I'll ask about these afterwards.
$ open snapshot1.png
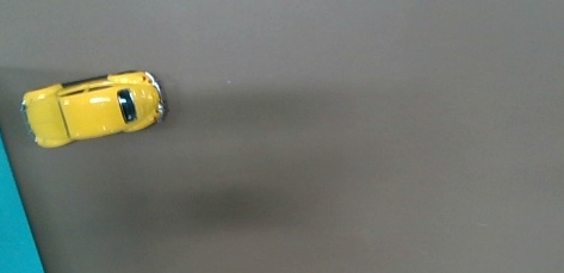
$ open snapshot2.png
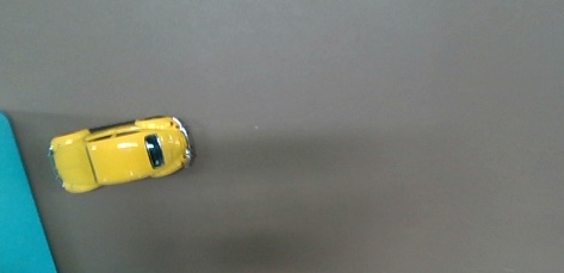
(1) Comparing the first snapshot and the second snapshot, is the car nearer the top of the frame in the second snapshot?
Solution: no
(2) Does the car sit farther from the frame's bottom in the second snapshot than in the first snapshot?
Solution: no
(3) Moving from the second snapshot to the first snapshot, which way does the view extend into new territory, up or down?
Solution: down
